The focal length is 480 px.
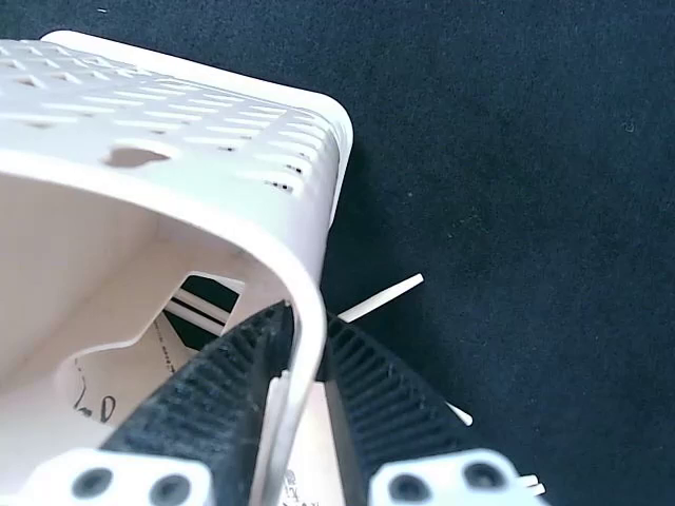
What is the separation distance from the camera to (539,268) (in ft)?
0.751

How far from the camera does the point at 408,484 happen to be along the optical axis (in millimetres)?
75

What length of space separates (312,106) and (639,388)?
0.210 m

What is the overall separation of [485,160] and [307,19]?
10.3 centimetres

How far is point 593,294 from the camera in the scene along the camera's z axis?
23.0cm

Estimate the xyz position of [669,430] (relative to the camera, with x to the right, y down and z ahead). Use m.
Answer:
(0.171, 0.093, 0.241)

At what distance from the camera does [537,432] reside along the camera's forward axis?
0.242 m

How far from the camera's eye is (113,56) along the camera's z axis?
0.721ft

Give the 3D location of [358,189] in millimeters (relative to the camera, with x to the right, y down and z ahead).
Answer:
(12, -28, 225)

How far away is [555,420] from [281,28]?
0.754 ft

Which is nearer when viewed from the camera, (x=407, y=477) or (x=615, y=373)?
(x=407, y=477)

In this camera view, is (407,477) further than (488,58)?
No

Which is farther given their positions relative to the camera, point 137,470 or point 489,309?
point 489,309

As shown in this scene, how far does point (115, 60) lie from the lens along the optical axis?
220mm

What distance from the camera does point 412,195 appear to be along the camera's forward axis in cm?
22.5

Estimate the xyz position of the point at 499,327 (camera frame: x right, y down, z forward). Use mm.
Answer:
(82, 39, 234)

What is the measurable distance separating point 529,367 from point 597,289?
0.162ft

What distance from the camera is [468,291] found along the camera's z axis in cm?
23.1

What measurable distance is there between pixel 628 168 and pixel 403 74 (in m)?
0.112

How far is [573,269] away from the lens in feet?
0.750

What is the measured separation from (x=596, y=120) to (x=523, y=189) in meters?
0.044
